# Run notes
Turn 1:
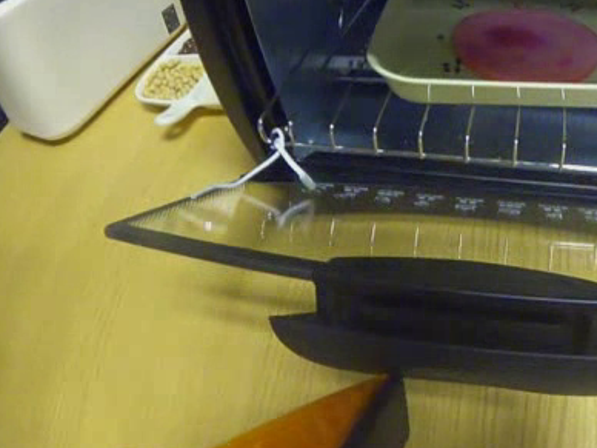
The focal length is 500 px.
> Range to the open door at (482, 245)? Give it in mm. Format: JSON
{"result_mm": 248}
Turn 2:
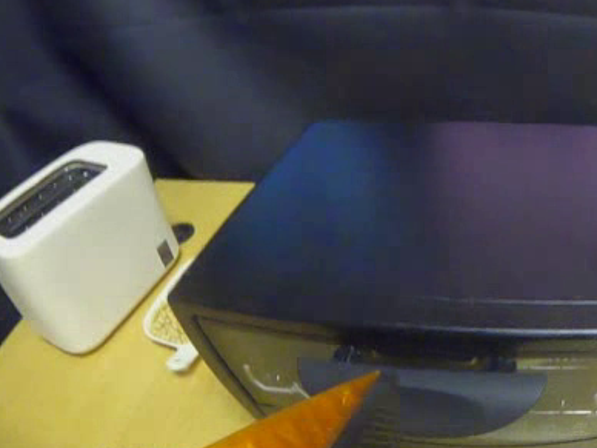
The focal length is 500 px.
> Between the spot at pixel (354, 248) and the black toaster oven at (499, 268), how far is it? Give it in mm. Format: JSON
{"result_mm": 75}
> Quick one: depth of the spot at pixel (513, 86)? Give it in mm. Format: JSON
{"result_mm": 688}
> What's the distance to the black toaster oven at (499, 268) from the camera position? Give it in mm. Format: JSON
{"result_mm": 221}
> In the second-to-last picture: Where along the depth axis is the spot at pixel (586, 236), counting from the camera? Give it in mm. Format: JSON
{"result_mm": 231}
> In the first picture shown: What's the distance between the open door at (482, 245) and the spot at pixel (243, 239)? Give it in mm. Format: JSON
{"result_mm": 134}
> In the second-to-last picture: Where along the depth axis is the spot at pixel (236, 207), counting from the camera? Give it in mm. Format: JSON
{"result_mm": 310}
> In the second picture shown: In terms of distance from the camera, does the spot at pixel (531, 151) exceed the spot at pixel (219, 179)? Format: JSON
{"result": false}
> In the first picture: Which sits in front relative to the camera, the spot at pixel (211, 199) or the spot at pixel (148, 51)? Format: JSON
{"result": "spot at pixel (211, 199)"}
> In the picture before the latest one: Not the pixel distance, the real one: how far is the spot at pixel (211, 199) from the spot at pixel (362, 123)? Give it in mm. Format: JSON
{"result_mm": 113}
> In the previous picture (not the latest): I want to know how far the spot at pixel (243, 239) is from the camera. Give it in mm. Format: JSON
{"result_mm": 292}
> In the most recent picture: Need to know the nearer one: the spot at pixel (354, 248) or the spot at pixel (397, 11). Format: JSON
{"result": "spot at pixel (354, 248)"}
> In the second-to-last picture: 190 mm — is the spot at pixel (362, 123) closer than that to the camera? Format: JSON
{"result": false}
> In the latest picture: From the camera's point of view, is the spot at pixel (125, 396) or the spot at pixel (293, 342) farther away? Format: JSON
{"result": "spot at pixel (125, 396)"}
